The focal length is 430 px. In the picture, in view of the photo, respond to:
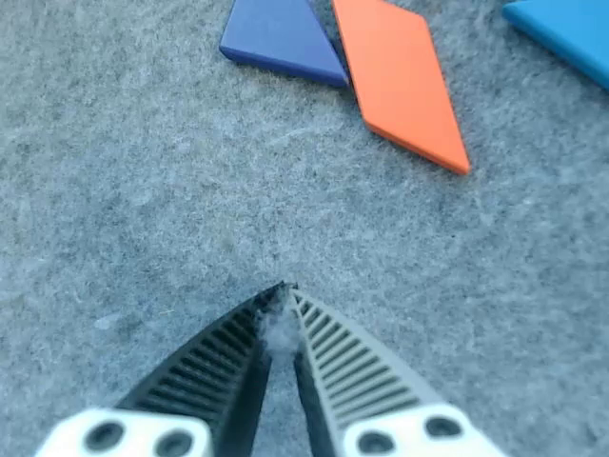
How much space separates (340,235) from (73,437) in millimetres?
90

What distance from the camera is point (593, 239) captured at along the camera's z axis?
11.8 cm

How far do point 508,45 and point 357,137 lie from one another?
5.2cm

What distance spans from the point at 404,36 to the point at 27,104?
15.4 cm

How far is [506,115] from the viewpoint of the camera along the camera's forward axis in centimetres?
12.7

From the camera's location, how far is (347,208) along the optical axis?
5.44 inches

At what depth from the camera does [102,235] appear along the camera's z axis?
6.44 inches

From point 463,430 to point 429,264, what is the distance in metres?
0.063

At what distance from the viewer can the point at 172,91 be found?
160 millimetres

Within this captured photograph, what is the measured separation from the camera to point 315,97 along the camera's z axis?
0.144m

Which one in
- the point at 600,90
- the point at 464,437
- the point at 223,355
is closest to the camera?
the point at 464,437

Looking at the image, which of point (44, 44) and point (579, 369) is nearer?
point (579, 369)

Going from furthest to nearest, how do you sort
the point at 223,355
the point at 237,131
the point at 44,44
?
the point at 44,44, the point at 237,131, the point at 223,355

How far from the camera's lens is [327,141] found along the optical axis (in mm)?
142

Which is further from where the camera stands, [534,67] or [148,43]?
[148,43]

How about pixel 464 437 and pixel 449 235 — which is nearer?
pixel 464 437

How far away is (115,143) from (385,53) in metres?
0.105

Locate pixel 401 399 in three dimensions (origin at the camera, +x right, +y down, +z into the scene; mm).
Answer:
(18, 32, 81)

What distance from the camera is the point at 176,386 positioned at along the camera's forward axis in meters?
0.088

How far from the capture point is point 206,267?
0.494 ft

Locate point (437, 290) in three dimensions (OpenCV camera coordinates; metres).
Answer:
(0.040, 0.018, 0.128)

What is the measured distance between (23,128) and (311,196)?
129 millimetres

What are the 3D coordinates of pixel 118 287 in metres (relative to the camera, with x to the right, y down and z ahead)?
(-0.069, 0.021, 0.160)
